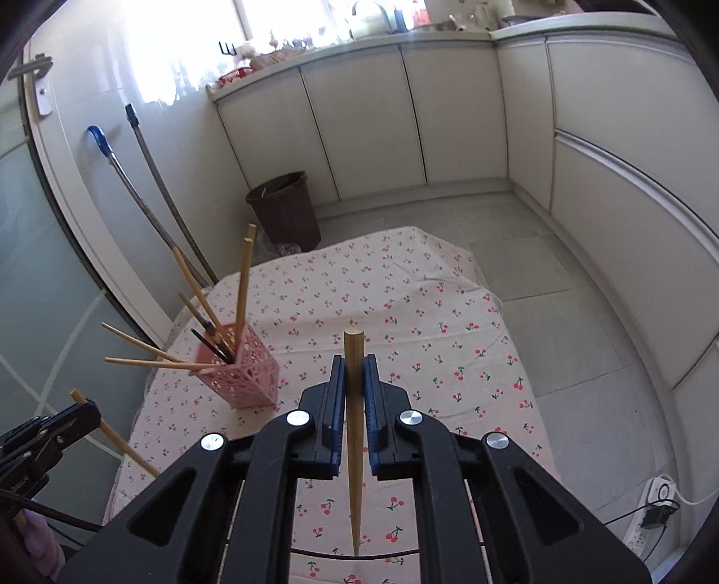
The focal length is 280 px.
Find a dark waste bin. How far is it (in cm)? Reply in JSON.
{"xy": [281, 201], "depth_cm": 93.7}
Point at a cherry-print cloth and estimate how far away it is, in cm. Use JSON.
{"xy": [435, 331], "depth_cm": 36.5}
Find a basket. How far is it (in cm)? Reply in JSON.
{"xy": [248, 382], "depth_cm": 29.5}
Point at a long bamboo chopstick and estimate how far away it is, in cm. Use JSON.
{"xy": [123, 335], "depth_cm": 22.3}
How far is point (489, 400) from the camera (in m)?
0.272
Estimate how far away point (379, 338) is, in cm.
38.2
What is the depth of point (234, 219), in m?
1.047
